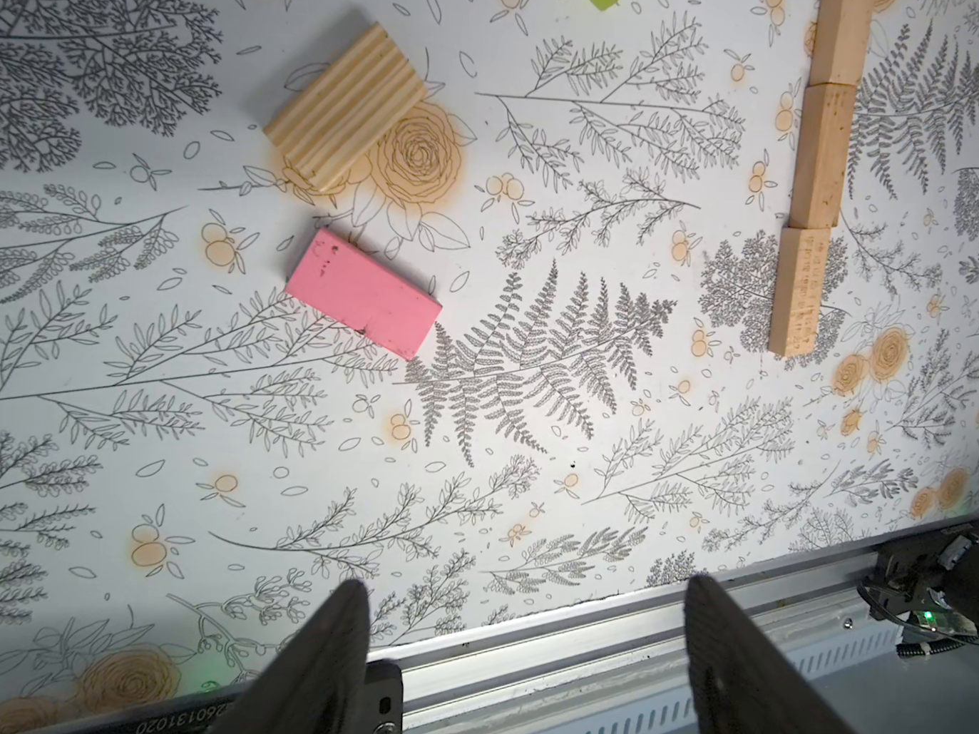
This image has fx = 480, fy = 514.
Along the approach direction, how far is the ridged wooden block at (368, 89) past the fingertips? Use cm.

It's 14.5 cm.

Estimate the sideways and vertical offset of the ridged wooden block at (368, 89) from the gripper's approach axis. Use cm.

It's 5.9 cm to the left and 8.1 cm up in the gripper's frame.

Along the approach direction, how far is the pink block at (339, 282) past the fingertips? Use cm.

It's 12.5 cm.

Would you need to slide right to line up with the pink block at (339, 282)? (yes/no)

No

